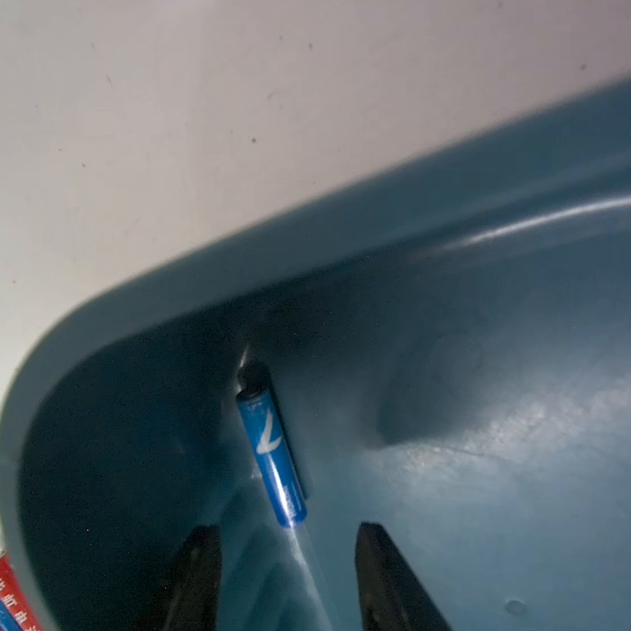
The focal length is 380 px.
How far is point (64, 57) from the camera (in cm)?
10.5
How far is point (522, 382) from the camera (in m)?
0.097
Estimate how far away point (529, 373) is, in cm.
9.5
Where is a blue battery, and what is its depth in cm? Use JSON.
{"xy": [252, 400], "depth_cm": 11.3}
